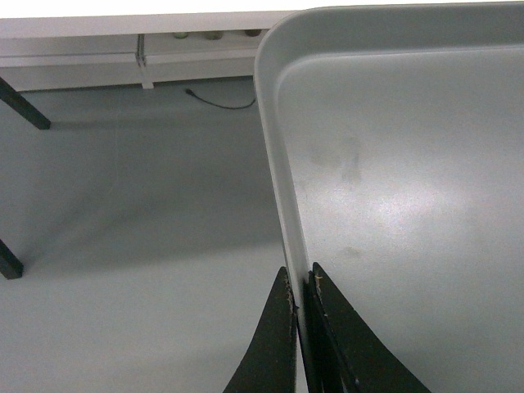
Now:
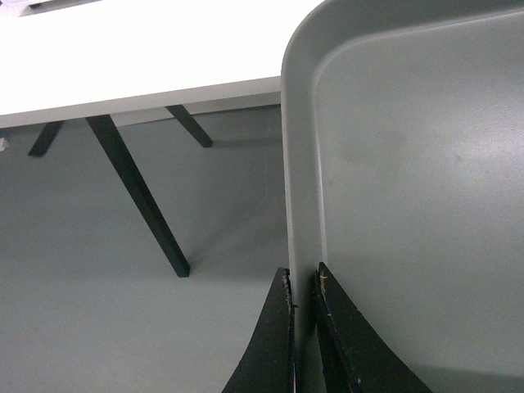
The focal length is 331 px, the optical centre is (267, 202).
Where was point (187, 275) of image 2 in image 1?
[20, 275]
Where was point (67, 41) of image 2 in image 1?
out of view
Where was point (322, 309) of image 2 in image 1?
on the gripper
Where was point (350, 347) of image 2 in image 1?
on the gripper
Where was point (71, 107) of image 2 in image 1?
out of view
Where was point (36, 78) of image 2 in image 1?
out of view
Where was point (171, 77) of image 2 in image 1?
out of view
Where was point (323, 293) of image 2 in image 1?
on the gripper
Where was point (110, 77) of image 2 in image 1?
out of view
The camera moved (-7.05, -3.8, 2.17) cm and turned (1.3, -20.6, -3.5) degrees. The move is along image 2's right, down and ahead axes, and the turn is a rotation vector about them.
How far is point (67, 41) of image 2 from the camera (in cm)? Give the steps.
Same point in image 1: out of view, so can't triangulate
Depth: about 49.0 cm
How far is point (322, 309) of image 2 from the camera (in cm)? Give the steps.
Same point in image 1: it moves with the camera, so can't triangulate
Depth: about 8.1 cm
